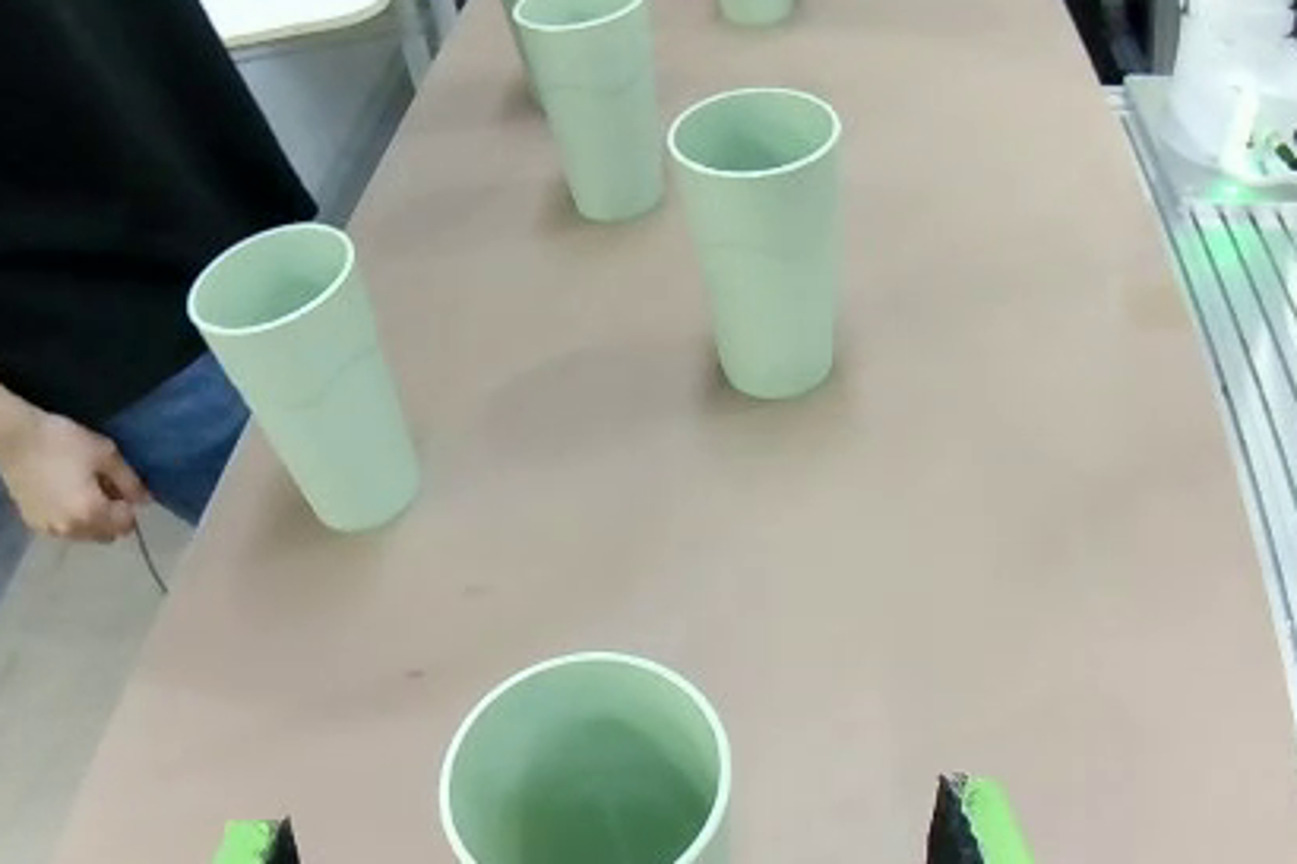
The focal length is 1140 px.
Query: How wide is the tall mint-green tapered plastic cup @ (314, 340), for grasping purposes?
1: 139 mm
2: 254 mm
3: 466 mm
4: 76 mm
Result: 4
